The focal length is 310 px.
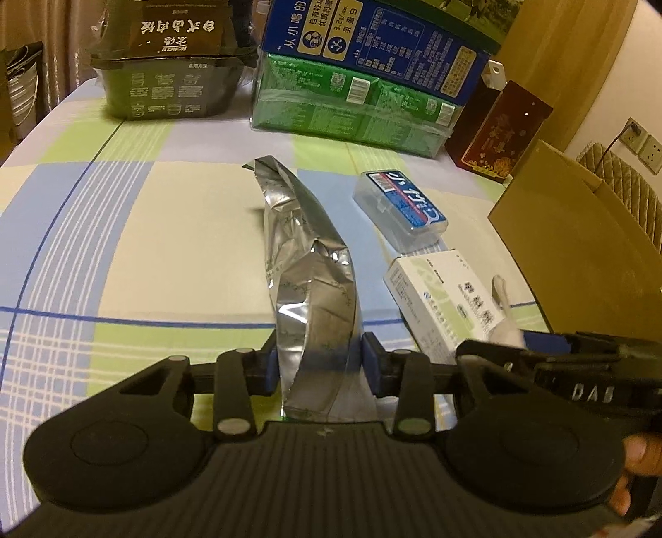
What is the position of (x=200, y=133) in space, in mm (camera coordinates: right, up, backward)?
(-140, 147, -305)

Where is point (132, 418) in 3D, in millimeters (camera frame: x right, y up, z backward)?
(-44, -35, -54)

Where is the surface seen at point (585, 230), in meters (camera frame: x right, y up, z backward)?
(0.253, 0.033, -0.220)

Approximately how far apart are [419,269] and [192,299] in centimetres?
16.1

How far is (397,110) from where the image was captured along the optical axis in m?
0.345

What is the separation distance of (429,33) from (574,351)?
354 millimetres

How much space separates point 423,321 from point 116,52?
1.253ft

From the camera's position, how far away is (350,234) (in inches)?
10.38

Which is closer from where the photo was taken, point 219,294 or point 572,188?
point 219,294

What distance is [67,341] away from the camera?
135mm

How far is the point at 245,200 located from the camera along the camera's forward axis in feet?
0.837

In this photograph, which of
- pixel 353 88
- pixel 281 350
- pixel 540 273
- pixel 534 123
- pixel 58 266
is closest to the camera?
pixel 281 350

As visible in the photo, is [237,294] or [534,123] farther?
[534,123]

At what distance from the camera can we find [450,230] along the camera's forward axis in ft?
1.033

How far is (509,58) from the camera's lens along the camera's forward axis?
472 millimetres

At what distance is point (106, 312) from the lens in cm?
15.7

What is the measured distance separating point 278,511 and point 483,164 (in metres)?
0.507

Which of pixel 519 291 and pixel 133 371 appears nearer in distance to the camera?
pixel 133 371

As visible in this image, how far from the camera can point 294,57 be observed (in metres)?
0.283

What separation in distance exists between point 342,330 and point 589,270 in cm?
25.8

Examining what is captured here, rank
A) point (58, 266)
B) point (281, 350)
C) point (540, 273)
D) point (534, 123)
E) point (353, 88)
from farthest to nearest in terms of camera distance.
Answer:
1. point (534, 123)
2. point (353, 88)
3. point (540, 273)
4. point (58, 266)
5. point (281, 350)

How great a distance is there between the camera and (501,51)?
1.510 ft

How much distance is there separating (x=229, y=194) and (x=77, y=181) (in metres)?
0.154
